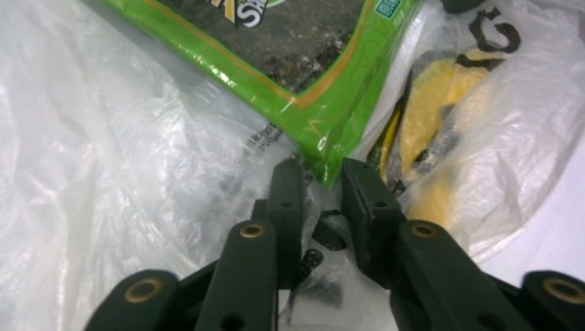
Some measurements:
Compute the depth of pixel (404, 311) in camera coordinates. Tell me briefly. I'd estimate 6.7 centimetres.
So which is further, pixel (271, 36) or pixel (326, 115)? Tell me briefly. It's pixel (271, 36).
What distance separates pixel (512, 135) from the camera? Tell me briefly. I'd say 11.7 centimetres.
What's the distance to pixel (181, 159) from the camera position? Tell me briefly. About 9.6 centimetres from the camera.
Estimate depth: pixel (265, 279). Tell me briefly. Pixel (265, 279) sits about 5.5 centimetres away.
